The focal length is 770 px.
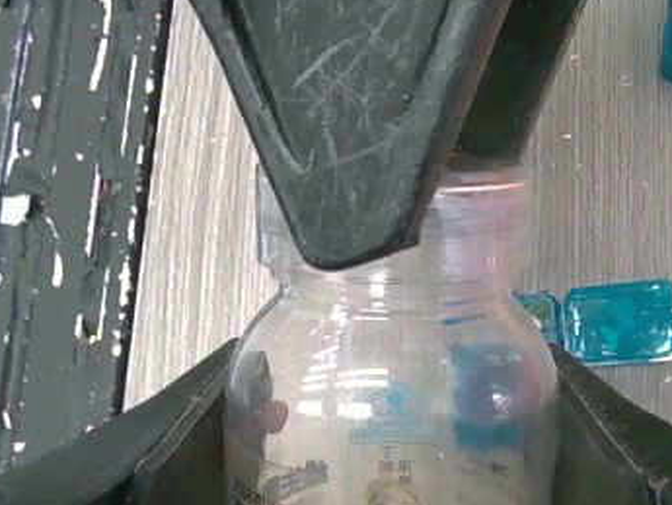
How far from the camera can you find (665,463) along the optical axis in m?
0.081

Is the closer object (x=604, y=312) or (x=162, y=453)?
(x=162, y=453)

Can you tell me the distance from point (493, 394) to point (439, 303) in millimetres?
14

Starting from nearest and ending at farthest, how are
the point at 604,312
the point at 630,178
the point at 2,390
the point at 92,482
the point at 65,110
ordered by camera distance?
1. the point at 92,482
2. the point at 604,312
3. the point at 630,178
4. the point at 2,390
5. the point at 65,110

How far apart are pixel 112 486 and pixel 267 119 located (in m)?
0.043

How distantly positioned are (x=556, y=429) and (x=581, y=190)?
8.20 inches

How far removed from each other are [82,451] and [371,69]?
0.056 metres

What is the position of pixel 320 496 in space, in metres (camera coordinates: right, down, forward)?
(-0.002, 0.031, 0.098)

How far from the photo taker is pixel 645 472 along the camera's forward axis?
0.079 m

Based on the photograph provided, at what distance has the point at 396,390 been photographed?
9.6cm

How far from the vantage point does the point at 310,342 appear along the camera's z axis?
100mm

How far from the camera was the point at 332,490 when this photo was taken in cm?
9.7

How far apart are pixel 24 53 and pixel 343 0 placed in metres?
0.304

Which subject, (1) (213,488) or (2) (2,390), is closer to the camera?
(1) (213,488)

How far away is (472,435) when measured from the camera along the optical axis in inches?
3.83

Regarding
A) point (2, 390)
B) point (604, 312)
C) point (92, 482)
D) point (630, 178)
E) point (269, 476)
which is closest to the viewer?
point (92, 482)

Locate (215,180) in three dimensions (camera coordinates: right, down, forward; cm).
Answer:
(-5.0, -3.0, 32.5)

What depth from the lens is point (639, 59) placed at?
307 millimetres

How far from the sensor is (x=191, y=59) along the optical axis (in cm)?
33.8

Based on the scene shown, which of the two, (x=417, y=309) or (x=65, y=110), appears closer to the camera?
(x=417, y=309)

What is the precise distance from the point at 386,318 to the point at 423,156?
24 mm

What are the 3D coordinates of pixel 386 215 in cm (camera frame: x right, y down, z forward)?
(0.6, -0.4, 8.6)

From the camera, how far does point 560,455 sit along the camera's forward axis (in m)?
0.111
